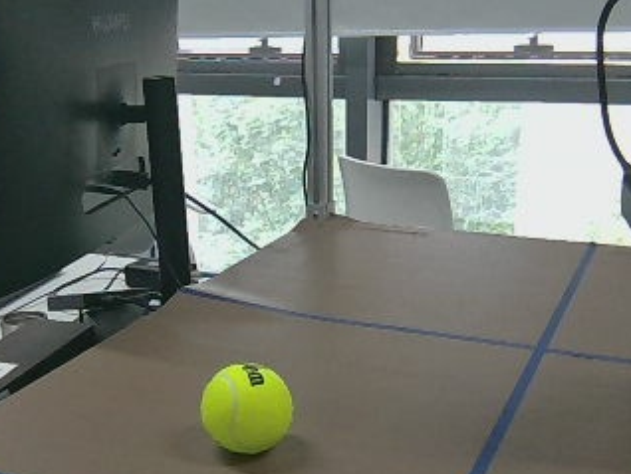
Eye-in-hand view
From the image, the width of the tennis ball located at x=249, y=409 is estimated at 6.8 cm.
In this image, the depth of the tennis ball located at x=249, y=409 is roughly 67.1 cm.
